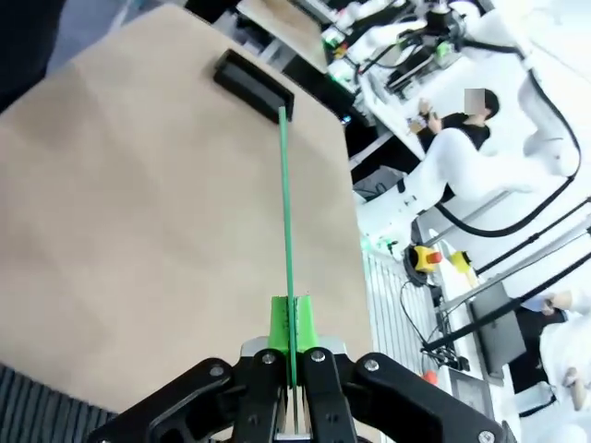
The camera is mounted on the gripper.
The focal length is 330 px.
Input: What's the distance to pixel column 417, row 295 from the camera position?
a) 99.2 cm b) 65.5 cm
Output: a)
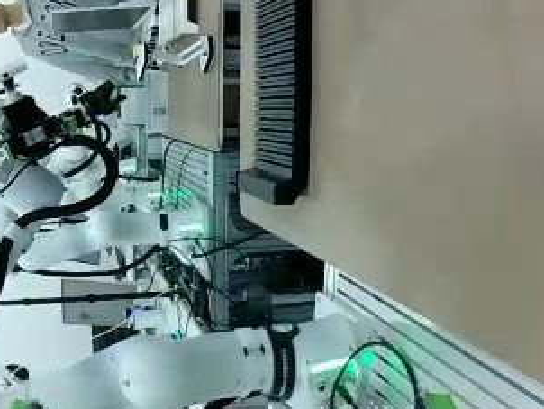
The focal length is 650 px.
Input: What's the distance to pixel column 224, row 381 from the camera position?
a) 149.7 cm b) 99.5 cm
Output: b)
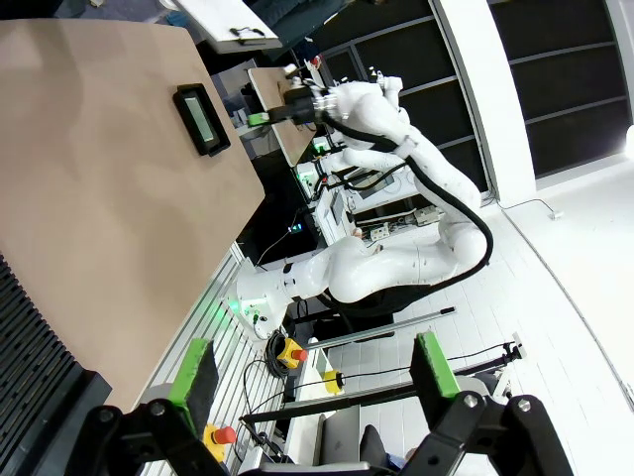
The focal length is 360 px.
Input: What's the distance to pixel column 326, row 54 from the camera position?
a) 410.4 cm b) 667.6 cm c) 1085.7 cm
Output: a)
